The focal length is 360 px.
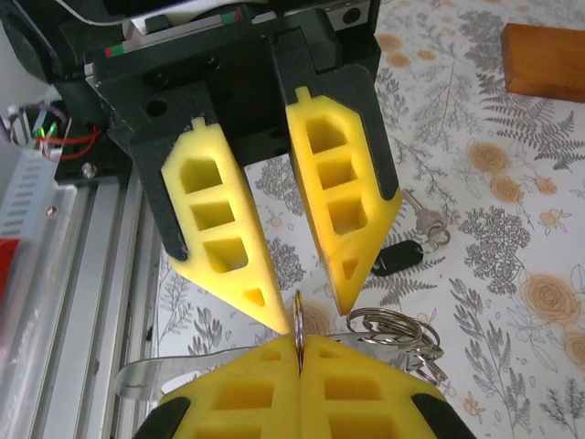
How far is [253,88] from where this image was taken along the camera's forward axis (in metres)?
0.12

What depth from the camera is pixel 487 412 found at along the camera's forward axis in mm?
236

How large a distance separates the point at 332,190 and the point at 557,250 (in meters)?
0.29

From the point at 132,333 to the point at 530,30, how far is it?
22.14 inches

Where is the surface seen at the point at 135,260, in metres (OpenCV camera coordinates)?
(-0.139, 0.036, 0.311)

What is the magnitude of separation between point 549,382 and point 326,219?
249 millimetres

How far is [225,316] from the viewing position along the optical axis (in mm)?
275

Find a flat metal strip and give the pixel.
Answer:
(154, 377)

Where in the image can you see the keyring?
(298, 320)

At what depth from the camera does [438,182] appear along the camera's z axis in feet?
1.12

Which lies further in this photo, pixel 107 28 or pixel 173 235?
pixel 107 28

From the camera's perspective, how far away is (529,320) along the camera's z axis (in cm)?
26.9

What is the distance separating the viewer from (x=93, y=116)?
35.7 centimetres

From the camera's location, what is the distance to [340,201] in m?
0.10

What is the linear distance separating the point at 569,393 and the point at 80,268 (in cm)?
38.1

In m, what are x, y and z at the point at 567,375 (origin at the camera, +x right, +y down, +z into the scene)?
(0.191, 0.109, 0.248)

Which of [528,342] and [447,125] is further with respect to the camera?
[447,125]

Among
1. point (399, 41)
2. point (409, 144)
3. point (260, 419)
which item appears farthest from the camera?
point (399, 41)

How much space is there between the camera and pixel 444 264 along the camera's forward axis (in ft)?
0.97
